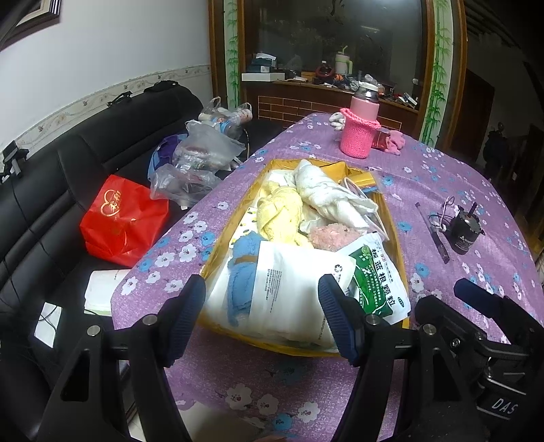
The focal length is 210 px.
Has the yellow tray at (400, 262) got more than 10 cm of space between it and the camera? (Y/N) Y.
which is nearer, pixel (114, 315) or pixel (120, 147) Pixel (114, 315).
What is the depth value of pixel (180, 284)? 20.9 cm.
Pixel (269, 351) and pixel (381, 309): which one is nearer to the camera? Pixel (381, 309).
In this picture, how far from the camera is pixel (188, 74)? 125.4 cm.
